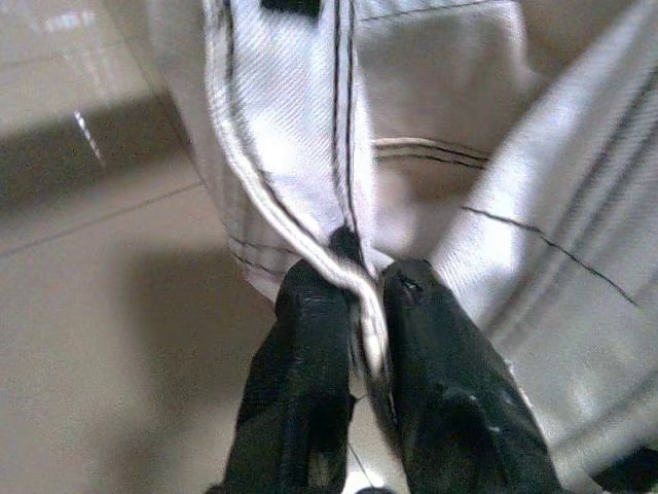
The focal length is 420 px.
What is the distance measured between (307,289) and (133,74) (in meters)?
1.118

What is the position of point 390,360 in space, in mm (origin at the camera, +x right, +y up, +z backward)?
(10, -20, -74)

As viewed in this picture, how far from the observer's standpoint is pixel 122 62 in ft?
3.304

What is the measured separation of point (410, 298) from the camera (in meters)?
0.076

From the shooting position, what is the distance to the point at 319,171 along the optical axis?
0.092 m

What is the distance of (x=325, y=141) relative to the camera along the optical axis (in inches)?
3.66

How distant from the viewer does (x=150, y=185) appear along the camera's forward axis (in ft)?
2.835

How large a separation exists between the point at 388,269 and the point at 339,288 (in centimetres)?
1.5

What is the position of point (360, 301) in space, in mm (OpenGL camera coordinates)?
(5, -9, -76)

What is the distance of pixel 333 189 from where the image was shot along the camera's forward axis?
0.309 feet

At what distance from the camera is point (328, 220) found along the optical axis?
0.091m

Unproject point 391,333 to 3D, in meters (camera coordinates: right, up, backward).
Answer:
(0.010, -0.015, -0.075)

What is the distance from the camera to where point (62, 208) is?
0.835 m

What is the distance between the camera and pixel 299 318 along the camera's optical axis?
0.228 feet

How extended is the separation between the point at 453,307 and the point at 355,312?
18 mm

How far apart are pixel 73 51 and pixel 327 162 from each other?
3.991ft
